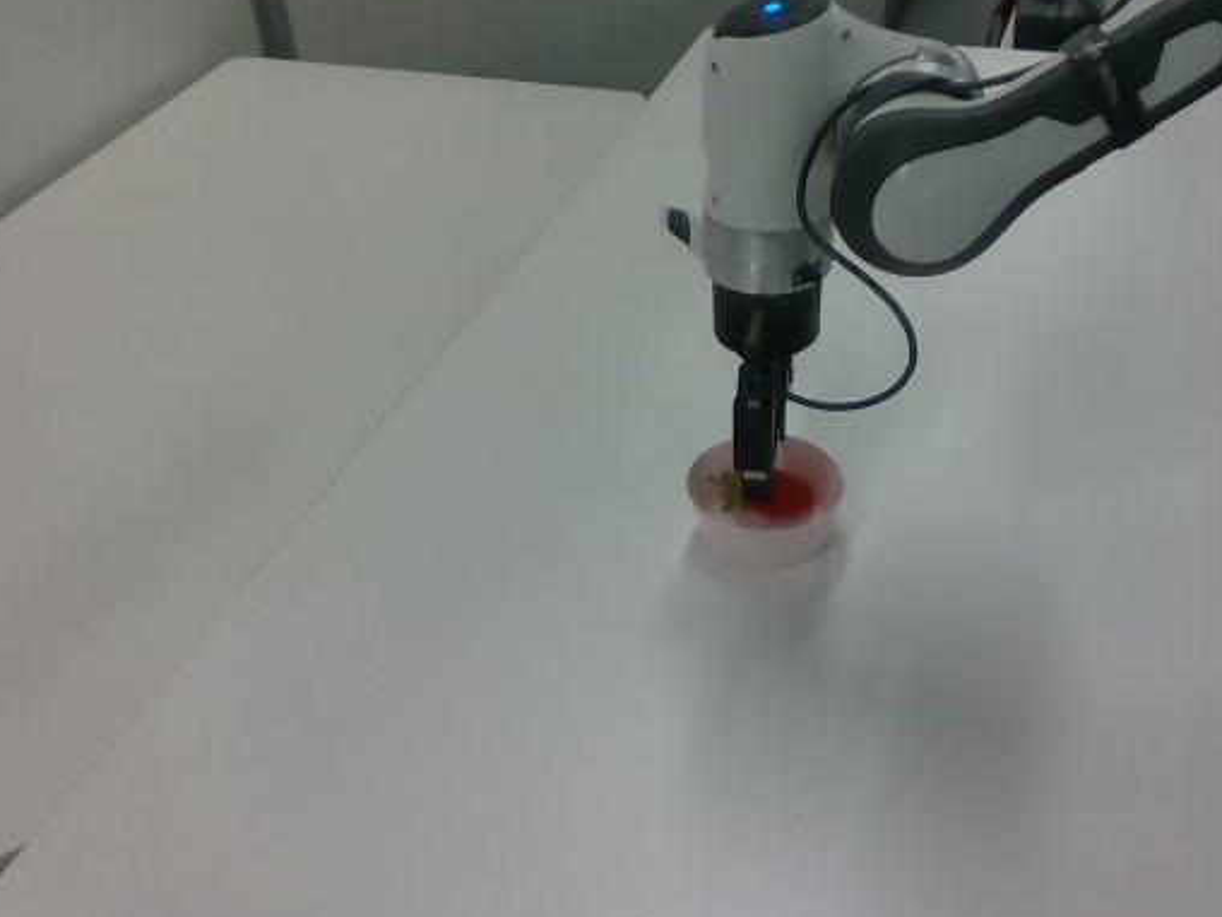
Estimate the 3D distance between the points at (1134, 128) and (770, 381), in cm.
29.4
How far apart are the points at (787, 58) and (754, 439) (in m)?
0.26
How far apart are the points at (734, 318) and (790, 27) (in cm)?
20.3
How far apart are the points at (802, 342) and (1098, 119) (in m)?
0.26
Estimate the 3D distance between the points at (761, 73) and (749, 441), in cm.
25.2
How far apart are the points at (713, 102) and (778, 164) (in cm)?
5.5
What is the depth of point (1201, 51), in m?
0.78
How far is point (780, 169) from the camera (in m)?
0.90
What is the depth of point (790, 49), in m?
0.86
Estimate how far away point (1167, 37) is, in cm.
77.8
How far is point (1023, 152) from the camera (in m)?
0.80
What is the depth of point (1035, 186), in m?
0.82
